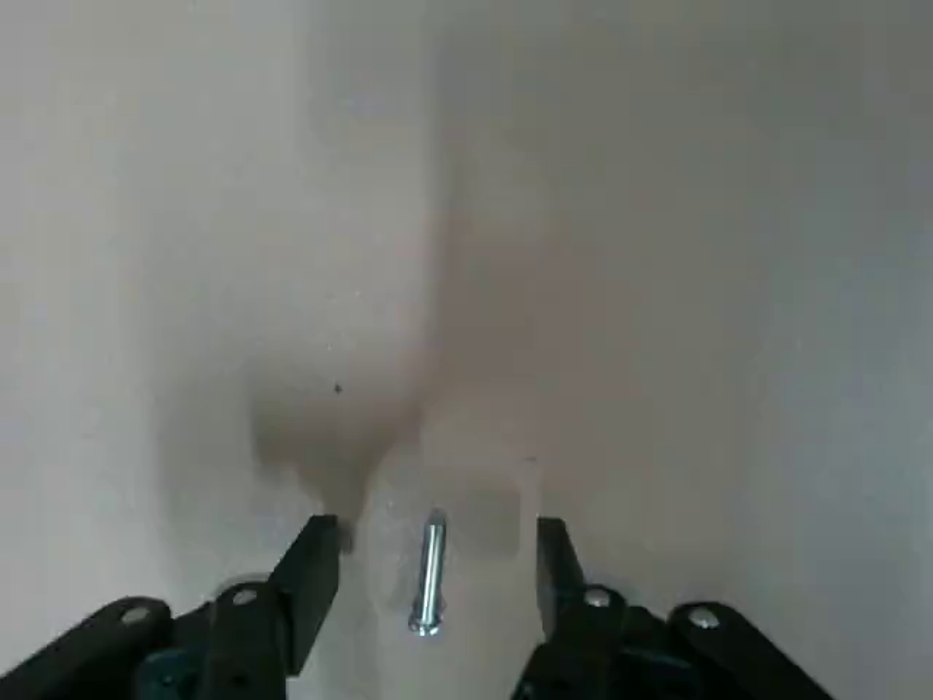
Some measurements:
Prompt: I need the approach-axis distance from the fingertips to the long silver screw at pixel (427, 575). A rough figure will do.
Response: approx. 1 centimetre

